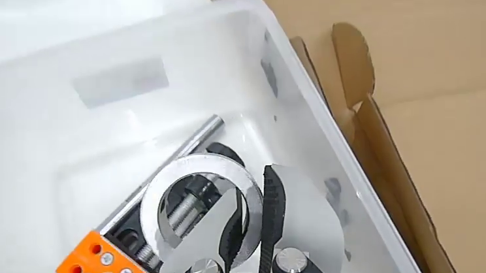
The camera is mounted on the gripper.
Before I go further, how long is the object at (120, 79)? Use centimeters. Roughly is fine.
6
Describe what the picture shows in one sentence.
A gripper camera looks down into a translucent white plastic bin holding a metal rod, a shiny ring and some dark parts, with brown cardboard beside the bin.
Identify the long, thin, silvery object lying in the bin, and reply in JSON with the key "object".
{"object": "metal rod"}
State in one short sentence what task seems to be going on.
A gripper seems to be reaching into a plastic bin to pick up or place metal parts.
